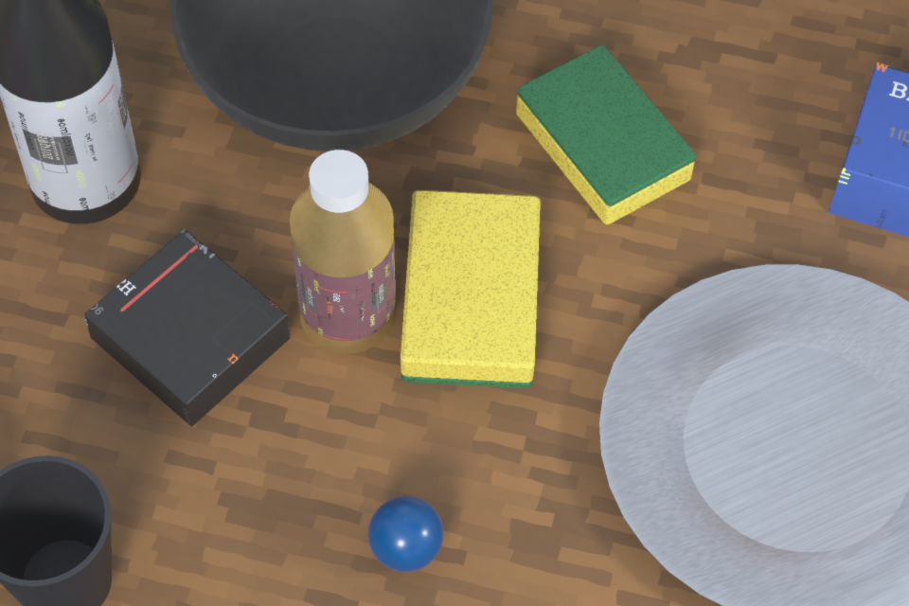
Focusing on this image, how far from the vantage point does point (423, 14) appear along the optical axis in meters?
1.201

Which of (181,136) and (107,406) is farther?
(181,136)

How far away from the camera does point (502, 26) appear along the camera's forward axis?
121.6cm

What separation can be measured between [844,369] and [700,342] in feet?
0.270

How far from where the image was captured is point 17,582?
0.939 metres

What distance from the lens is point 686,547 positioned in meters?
1.026

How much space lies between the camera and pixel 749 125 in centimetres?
118.0

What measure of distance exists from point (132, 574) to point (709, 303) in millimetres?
355

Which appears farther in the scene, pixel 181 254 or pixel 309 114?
pixel 309 114

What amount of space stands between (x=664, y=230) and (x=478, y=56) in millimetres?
150

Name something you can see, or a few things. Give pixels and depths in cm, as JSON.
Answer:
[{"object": "box", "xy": [187, 327], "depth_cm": 107.1}, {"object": "bottle", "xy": [344, 256], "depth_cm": 100.9}]

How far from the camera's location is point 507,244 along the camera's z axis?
1103mm

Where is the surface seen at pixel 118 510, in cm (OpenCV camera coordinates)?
(-18.1, 11.2, 104.6)

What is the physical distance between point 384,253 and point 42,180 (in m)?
0.217

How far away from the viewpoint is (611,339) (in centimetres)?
110.3

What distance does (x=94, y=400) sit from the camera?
107.9 cm

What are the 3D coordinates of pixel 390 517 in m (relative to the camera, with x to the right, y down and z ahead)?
(-0.033, 0.111, 1.004)
